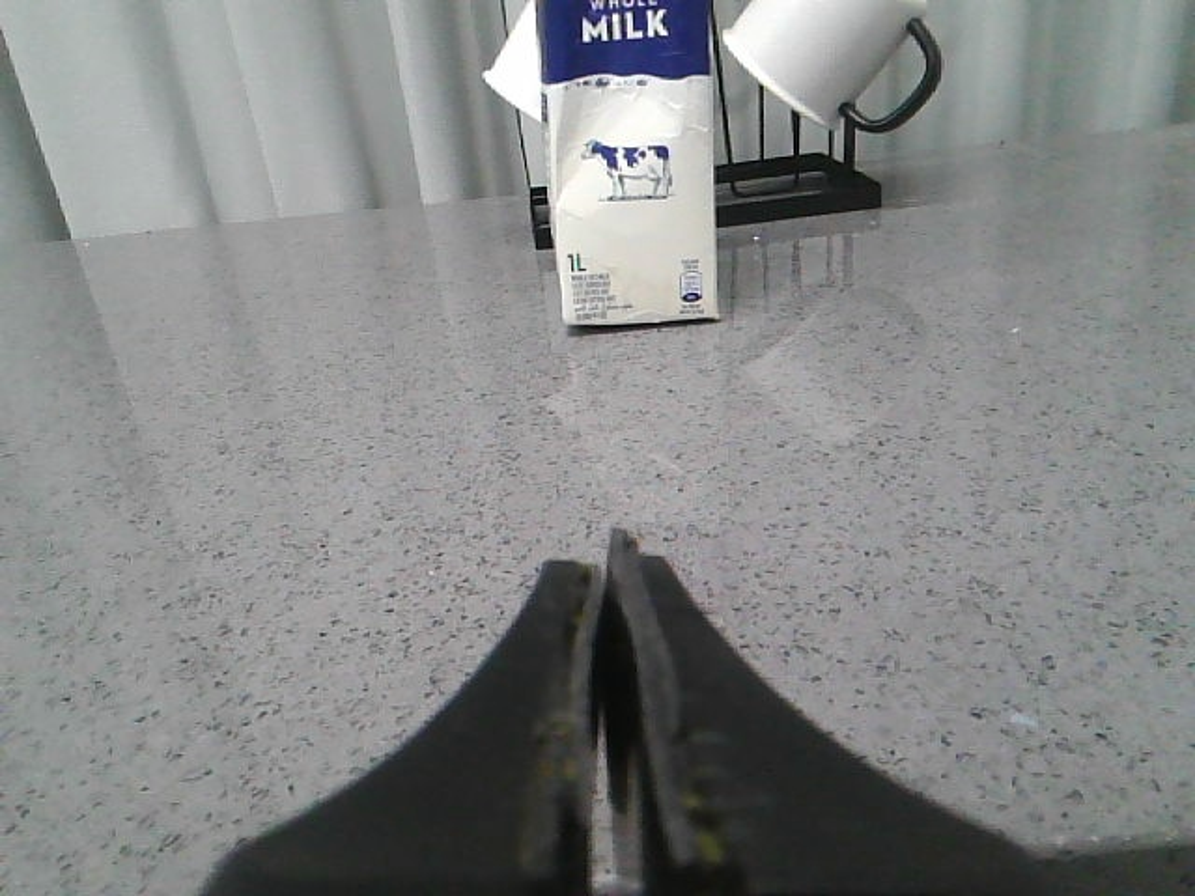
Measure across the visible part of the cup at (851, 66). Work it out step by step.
Real size: about 11.0 cm
Opposite edges: (744, 66), (940, 66)
Size in the image = 940 - 744 = 196 px
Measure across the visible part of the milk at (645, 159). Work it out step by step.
Real size: about 7.0 cm
Opposite edges: (549, 163), (712, 157)
Size in the image = sqrt((712 - 549)^2 + (163 - 157)^2) = 163 px
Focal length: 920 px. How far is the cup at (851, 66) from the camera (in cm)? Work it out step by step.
Distance from the camera = focal length * real size / size in the image = 920 * 11.0 / 196 = 51.6 cm
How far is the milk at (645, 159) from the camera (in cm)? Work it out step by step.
Distance from the camera = focal length * real size / size in the image = 920 * 7.0 / 163 = 39.5 cm
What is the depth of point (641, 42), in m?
0.378
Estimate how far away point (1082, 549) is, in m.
0.248
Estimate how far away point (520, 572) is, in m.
0.263
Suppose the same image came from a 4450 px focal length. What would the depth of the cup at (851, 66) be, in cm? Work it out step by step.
Distance from the camera = focal length * real size / size in the image = 4450 * 11.0 / 196 = 249.7 cm
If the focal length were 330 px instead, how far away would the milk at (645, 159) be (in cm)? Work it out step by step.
Distance from the camera = focal length * real size / size in the image = 330 * 7.0 / 163 = 14.2 cm
